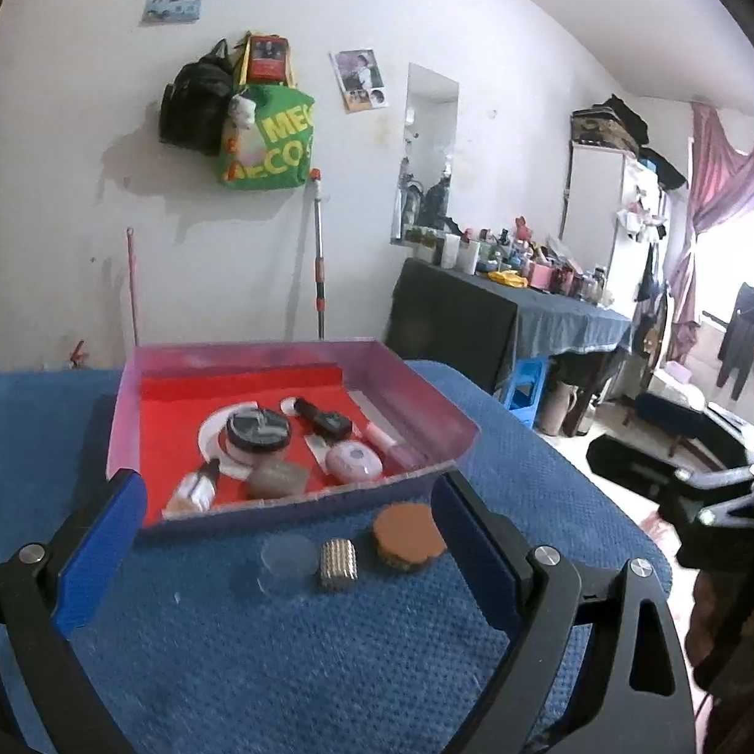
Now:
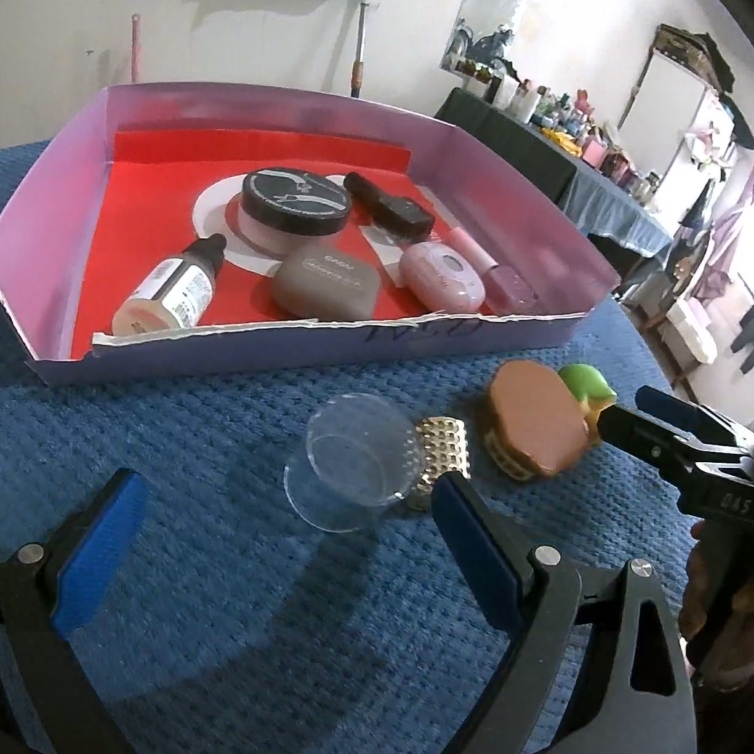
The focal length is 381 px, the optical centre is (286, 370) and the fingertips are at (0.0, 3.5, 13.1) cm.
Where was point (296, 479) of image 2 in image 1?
[264, 579]
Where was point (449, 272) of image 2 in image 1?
[352, 461]
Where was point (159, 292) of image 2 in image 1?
[189, 493]
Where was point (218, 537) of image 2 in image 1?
[225, 606]
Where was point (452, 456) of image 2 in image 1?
[342, 559]
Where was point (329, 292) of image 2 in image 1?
[278, 485]
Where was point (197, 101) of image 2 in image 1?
[193, 354]
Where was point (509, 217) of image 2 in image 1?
[422, 399]
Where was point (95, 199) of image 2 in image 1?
[135, 429]
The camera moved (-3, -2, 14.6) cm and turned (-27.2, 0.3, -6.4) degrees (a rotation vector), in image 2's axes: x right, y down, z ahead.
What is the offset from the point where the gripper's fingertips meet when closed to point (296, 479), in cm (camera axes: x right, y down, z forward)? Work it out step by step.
In image 1: (264, 579)
Lens distortion: too large to triangulate
Depth ≈ 12.6 cm
Right of the camera = (x - centre x) * depth / focal length = (296 - 286) * 12.6 / 381 = 0.3 cm
Down from the camera = (y - centre y) * depth / focal length = (479 - 370) * 12.6 / 381 = 3.6 cm
Offset = (right, down, depth) - fingertips = (0.3, 3.6, 12.6) - (0.0, 3.5, 13.1) = (0.3, 0.1, -0.5) cm
If I closed now, would that point be between the fingertips? yes
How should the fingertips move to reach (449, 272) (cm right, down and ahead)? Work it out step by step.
In image 1: (352, 461)
Lens distortion: too large to triangulate
Depth ≈ 18.8 cm
Right of the camera ≈ 8.8 cm
Down from the camera ≈ -5.3 cm
Offset = (right, down, depth) - fingertips = (8.8, -5.3, 18.8) - (0.0, 3.5, 13.1) = (8.8, -8.8, 5.7) cm
If I closed now, would that point be between the fingertips? no
